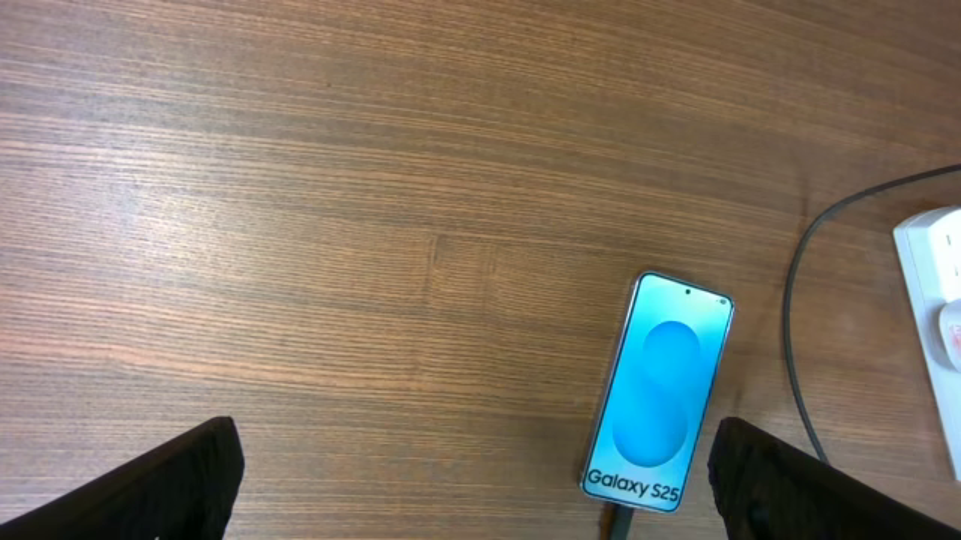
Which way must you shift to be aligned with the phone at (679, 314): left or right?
That's right.
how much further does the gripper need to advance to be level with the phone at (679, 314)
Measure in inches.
7.8 inches ahead.
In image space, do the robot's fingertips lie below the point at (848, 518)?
No.
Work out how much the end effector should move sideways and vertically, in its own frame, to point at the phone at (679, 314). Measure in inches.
Go 5.0 inches right and 3.5 inches down.
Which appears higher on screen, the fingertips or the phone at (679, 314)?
The phone at (679, 314) is higher in the photo.
